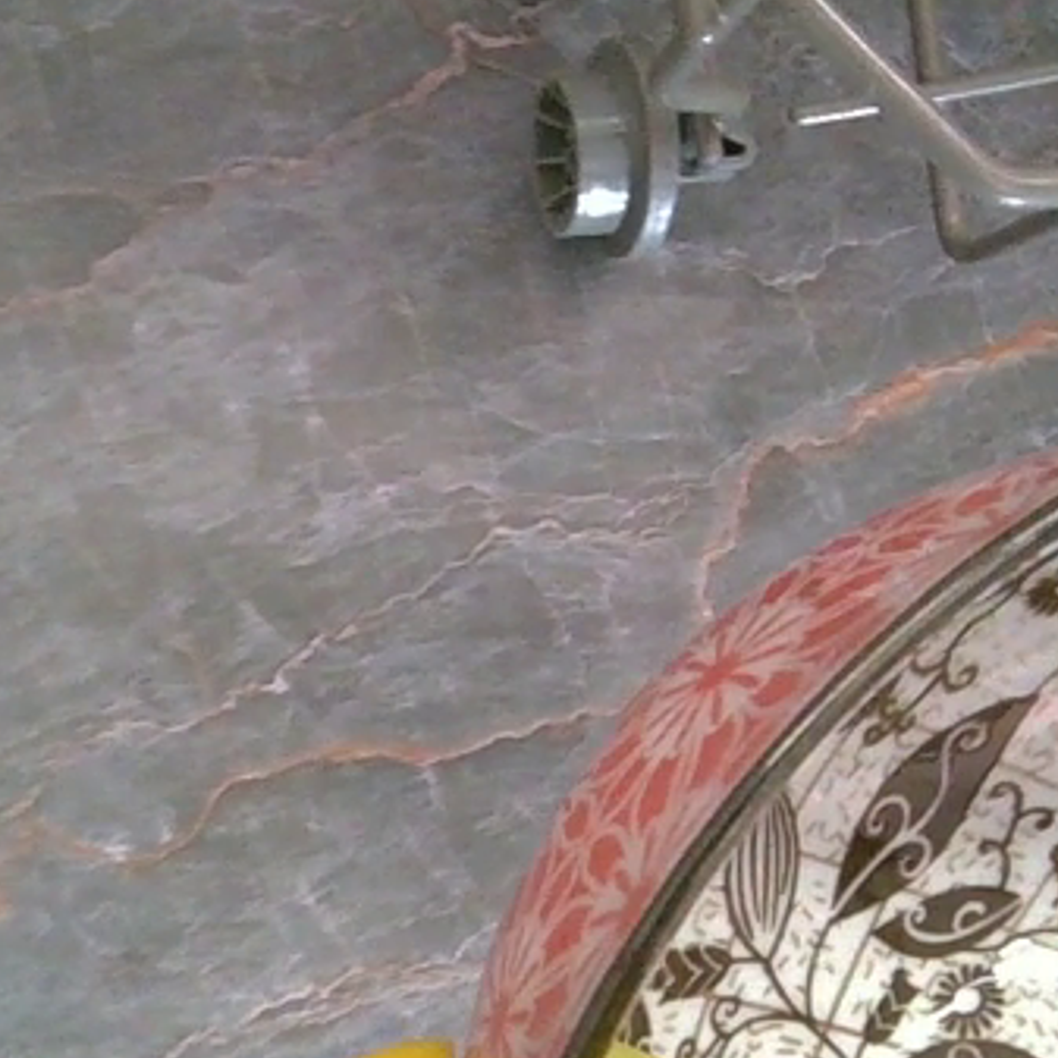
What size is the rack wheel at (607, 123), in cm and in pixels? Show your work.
Real size ≈ 3.4 cm
Opposite edges: (607, 42), (607, 246)
Size in the image = 246 − 42 = 204 px
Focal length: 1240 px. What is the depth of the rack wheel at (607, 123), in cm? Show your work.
Depth = focal length × real size ÷ size in the image = 1240 × 3.4 ÷ 204 = 20.7 cm
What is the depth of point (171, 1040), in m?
0.22
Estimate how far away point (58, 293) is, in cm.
21.1
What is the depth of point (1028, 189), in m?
0.14
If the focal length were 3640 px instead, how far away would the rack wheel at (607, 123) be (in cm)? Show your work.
Depth = focal length × real size ÷ size in the image = 3640 × 3.4 ÷ 204 = 60.7 cm
